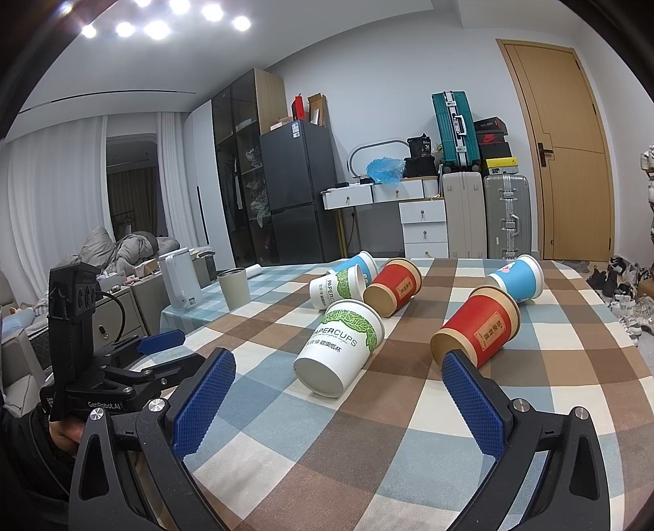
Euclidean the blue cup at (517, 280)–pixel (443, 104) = 1.94 metres
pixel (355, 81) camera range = 2.20 metres
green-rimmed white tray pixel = not in the image
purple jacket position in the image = not in frame
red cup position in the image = (478, 331)
